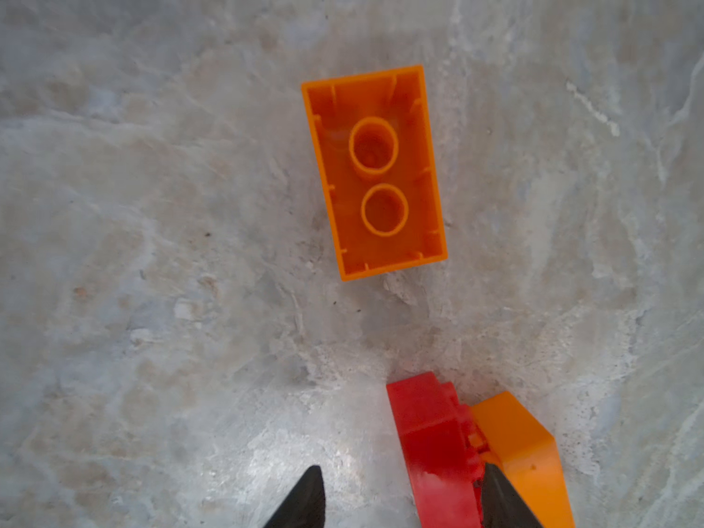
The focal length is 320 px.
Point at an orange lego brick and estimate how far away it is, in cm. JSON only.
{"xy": [369, 122], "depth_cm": 8.7}
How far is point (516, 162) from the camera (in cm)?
12.0
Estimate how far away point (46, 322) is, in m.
0.107
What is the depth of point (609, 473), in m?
0.153
